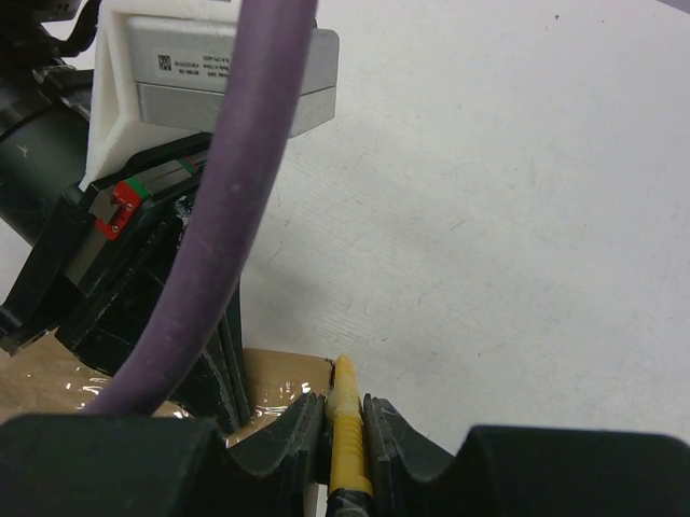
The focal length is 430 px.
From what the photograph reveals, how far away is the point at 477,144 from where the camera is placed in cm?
33.5

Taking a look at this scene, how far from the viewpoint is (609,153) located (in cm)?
34.2

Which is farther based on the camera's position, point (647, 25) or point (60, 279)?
point (647, 25)

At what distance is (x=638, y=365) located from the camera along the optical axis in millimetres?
309

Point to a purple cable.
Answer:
[205, 237]

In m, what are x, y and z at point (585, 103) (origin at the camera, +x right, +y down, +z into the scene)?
(0.203, -0.128, 0.350)

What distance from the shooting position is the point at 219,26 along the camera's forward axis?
0.096 m

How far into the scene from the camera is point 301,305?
30.2 cm

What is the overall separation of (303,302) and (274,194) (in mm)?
83

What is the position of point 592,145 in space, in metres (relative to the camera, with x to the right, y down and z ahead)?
(0.204, -0.091, 0.343)

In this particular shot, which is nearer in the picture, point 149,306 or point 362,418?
point 362,418

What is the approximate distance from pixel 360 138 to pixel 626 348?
0.254 m

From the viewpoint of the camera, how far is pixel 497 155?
335 millimetres

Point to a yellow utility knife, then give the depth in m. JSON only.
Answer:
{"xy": [346, 431], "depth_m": 0.100}

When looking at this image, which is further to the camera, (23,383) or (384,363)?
(384,363)

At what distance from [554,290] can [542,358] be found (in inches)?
2.02

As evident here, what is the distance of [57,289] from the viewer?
15.9 centimetres

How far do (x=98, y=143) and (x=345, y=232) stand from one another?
0.690 feet

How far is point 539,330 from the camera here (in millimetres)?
309
